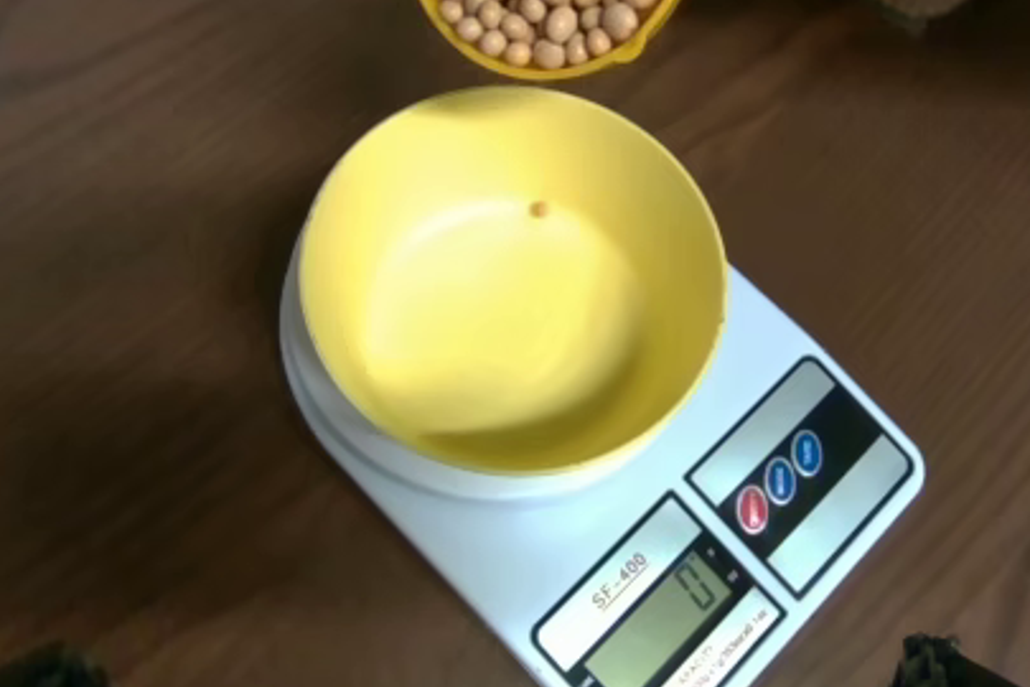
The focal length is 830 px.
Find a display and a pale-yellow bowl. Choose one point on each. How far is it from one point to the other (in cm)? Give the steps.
Display: pixel (670, 617), depth ≈ 26.5 cm
Pale-yellow bowl: pixel (512, 250), depth ≈ 28.3 cm
Difference across the image ≈ 13.1 cm
Depth difference = 28.3 − 26.5 = 1.8 cm
Total distance = √(difference across the image² + depth difference²) = √(13.1² + 1.8²) = 13.2 cm
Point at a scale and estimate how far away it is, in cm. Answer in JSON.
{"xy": [642, 568], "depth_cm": 26.8}
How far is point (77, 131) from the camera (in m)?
0.333
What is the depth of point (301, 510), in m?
0.287
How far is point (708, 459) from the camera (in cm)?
28.2
